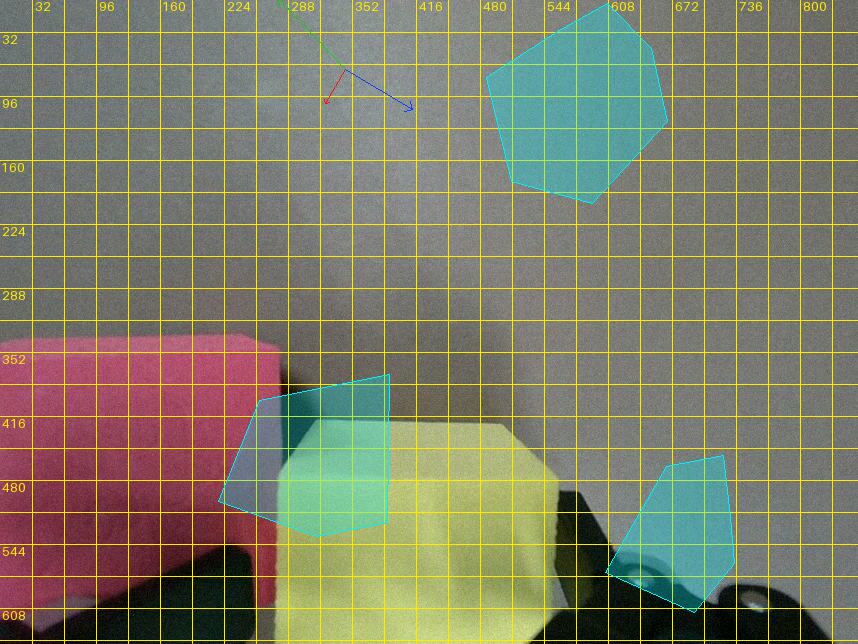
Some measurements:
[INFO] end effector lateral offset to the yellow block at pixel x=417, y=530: 0.7 centimetres right.
